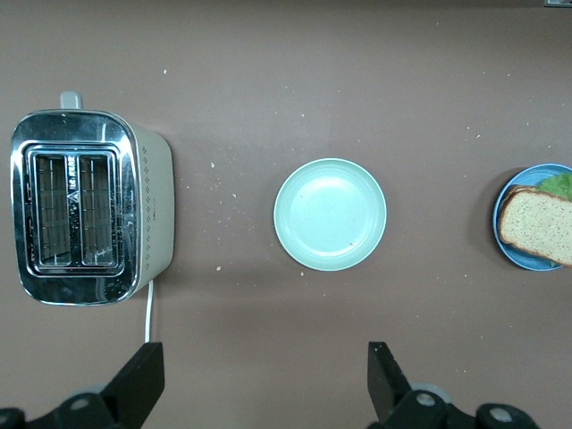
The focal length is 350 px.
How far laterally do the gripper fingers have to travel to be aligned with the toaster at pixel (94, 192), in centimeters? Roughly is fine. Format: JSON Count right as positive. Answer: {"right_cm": -25}
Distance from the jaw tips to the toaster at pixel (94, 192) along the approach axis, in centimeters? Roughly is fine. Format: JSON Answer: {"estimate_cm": 30}
